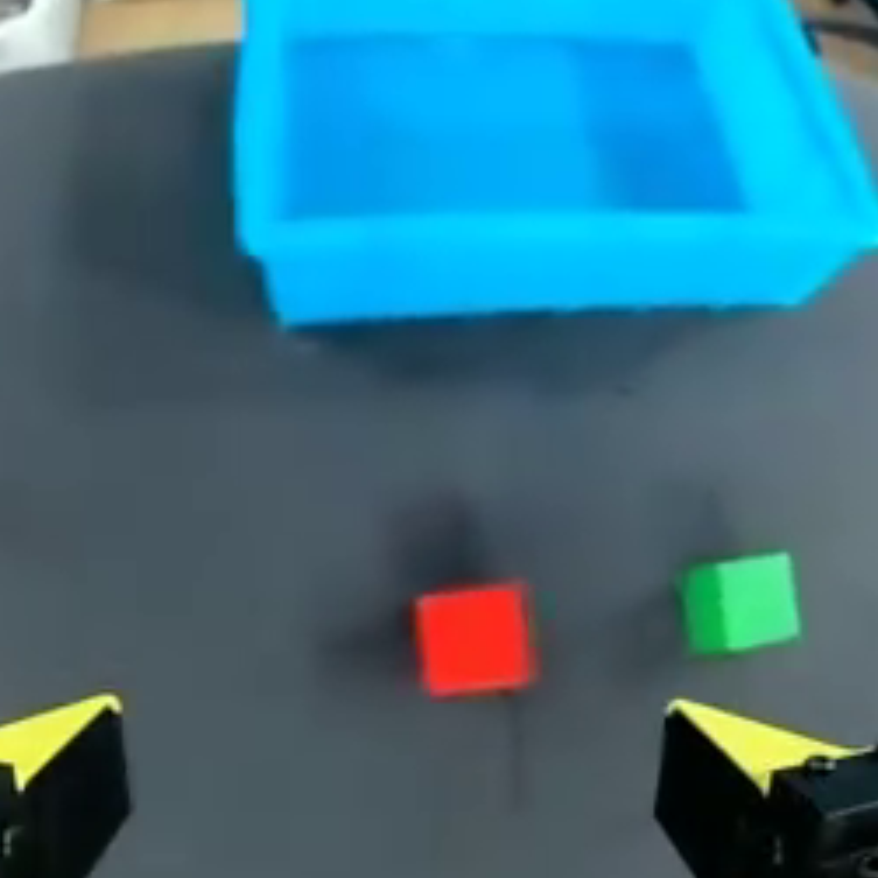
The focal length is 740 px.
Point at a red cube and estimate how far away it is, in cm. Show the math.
Location: (473, 631)
Endpoints: (418, 649), (525, 633)
Size in pixels = √((525 - 418)² + (649 - 633)²) = 108 px
Actual size ≈ 3.3 cm
Distance = focal length × actual size / size in pixels = 740 × 3.3 / 108 = 22.6 cm
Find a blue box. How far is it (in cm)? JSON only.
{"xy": [547, 162], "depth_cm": 29.8}
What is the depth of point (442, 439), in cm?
26.4
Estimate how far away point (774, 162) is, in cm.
27.5
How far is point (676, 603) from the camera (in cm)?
25.2
